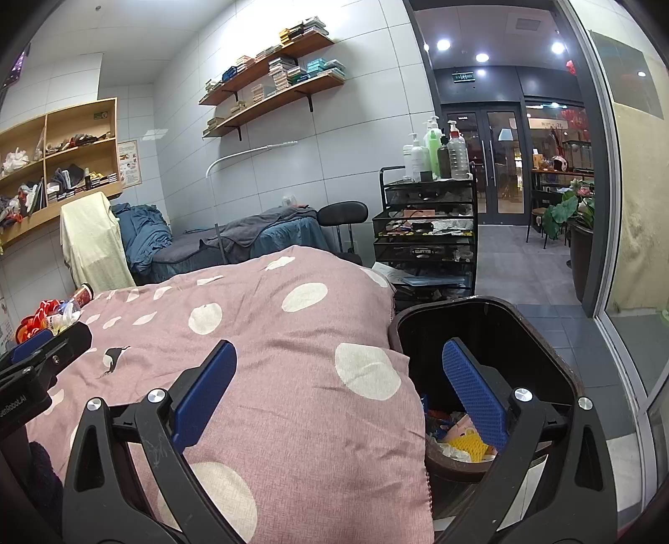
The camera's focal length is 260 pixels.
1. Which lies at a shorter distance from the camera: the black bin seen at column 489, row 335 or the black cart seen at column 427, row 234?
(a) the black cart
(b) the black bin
b
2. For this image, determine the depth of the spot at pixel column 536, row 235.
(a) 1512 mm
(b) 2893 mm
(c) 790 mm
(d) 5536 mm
b
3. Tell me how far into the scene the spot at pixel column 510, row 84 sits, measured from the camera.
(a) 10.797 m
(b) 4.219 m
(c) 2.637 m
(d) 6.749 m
c
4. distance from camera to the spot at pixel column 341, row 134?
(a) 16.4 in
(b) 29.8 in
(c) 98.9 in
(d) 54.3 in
d
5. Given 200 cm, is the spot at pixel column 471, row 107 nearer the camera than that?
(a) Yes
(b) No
b
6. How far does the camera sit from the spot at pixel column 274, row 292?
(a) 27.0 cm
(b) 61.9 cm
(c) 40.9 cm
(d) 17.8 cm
c
